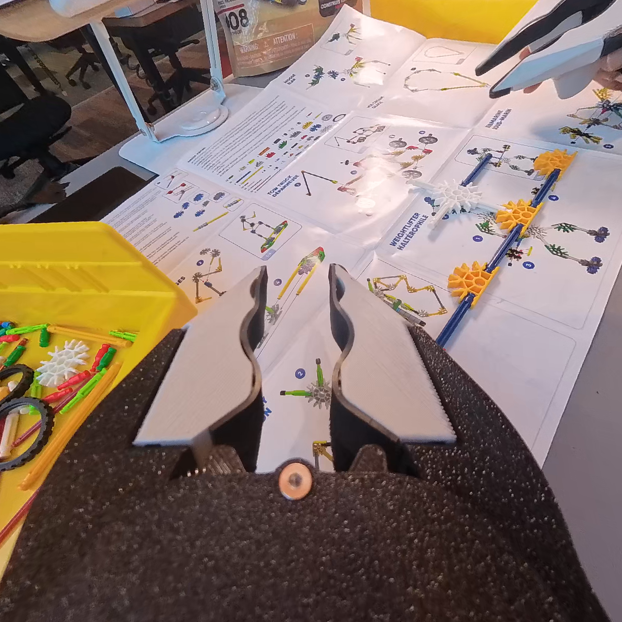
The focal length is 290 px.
1. Guess how far the instruction sheet at (351, 195) is from the lens. Use inches. Leave out the unit.
10.8
2. Which is further off, the surface at (248, 116) or the surface at (184, 445)?
surface at (248, 116)
3. How far would I have to move to get from the surface at (184, 445) to the surface at (248, 116) in a straight line? Use inches. Leave out the unit.
17.2
4. I want to know how far the surface at (212, 19) is from the camera. Use inches. Leave out the unit.
13.7
5. Can you tell me whether the surface at (480, 313) or the surface at (59, 145) is closer to the camera?
surface at (480, 313)
